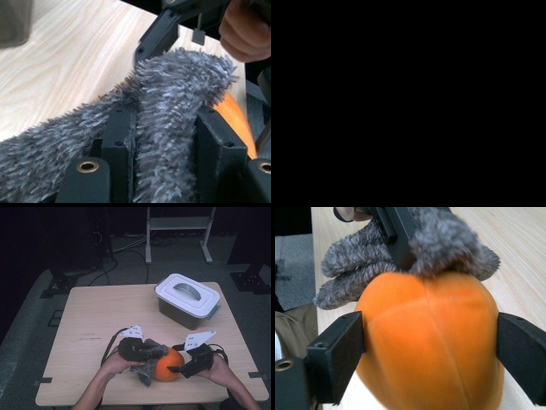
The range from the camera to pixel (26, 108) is ten inches.
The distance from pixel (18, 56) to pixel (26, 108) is three inches.
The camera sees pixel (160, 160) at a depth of three inches.
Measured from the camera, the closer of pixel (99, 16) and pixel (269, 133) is pixel (269, 133).
